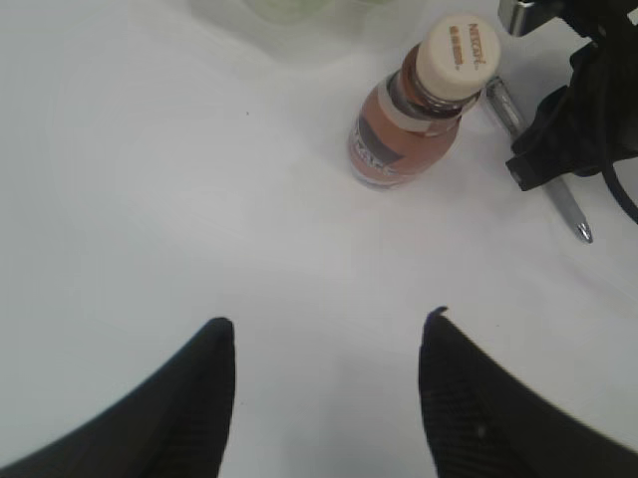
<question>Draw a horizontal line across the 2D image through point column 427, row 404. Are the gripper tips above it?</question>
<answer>yes</answer>
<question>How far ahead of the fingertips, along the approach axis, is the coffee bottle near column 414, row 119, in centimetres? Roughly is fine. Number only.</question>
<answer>14</answer>
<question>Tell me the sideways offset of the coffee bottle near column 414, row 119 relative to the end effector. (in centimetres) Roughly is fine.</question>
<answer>right by 4</answer>
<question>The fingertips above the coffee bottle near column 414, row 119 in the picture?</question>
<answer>no</answer>
